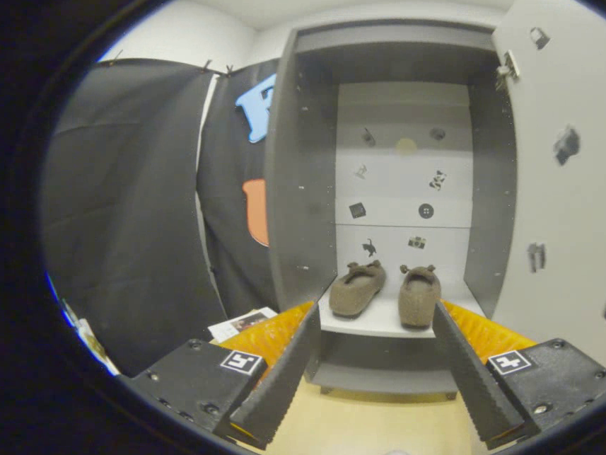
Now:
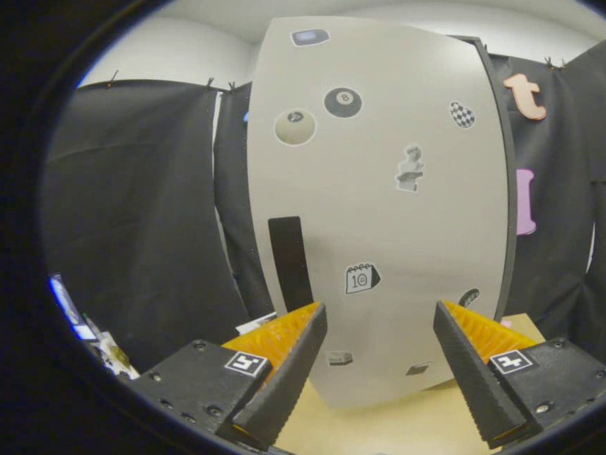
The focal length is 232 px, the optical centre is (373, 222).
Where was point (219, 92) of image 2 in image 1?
[215, 74]
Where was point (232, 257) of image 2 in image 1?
[211, 249]
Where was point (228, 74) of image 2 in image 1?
[227, 57]
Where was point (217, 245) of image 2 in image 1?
[195, 236]
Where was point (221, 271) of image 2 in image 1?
[198, 263]
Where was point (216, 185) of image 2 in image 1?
[199, 170]
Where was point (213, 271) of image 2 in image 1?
[190, 263]
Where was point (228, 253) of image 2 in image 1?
[206, 244]
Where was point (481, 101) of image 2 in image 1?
moved
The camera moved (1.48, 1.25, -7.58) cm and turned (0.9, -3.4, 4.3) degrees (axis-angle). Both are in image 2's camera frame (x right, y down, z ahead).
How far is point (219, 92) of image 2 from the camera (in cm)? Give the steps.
Match in image 1: (215, 74)
Lens distortion: too large to triangulate
Estimated depth ≈ 94.3 cm
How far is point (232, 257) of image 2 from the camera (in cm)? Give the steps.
Match in image 1: (211, 249)
Lens distortion: too large to triangulate
Estimated depth ≈ 103.1 cm
